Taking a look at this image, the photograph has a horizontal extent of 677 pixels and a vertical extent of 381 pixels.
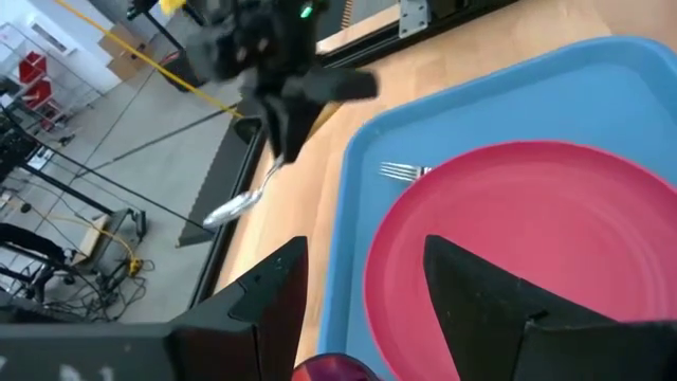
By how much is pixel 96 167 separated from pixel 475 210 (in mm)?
5056

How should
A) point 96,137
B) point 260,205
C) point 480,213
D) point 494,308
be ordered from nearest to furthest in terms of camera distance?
point 494,308 < point 480,213 < point 260,205 < point 96,137

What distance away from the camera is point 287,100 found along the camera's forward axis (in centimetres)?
28.7

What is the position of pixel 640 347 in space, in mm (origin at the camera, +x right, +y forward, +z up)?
(35, 39, -18)

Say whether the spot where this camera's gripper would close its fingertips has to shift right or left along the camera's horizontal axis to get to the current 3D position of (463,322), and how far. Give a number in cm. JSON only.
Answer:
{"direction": "right", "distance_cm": 2.0}

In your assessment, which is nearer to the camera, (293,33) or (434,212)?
(293,33)

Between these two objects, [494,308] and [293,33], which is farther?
[293,33]

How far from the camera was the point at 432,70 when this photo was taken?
1.712 ft

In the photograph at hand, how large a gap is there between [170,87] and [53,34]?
7.356 feet

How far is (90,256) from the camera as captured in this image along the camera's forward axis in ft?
8.43

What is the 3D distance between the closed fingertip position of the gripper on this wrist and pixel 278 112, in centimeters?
22.1

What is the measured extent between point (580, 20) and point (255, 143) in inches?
20.62

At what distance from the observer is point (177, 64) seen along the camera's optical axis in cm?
385.9

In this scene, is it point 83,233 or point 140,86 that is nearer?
point 83,233

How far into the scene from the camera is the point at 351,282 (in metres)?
0.37

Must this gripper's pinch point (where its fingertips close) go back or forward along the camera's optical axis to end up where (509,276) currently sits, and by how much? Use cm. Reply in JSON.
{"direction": "back", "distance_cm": 3.5}

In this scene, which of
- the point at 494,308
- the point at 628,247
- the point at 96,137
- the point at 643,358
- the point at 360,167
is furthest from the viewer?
the point at 96,137

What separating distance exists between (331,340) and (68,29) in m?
6.83

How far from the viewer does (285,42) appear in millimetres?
268

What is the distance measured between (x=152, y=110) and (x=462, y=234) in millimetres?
4953

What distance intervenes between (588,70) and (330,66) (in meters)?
0.43

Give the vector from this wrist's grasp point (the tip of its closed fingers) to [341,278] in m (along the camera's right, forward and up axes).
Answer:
(-0.010, 0.258, -0.072)

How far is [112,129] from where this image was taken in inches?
192.52

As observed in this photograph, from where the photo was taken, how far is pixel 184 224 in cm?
242.1

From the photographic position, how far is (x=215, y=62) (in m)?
0.24

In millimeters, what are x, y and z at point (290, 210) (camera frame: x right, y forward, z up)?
(-75, 504, -23)

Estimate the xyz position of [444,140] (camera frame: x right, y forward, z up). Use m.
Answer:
(0.128, 0.423, 0.067)
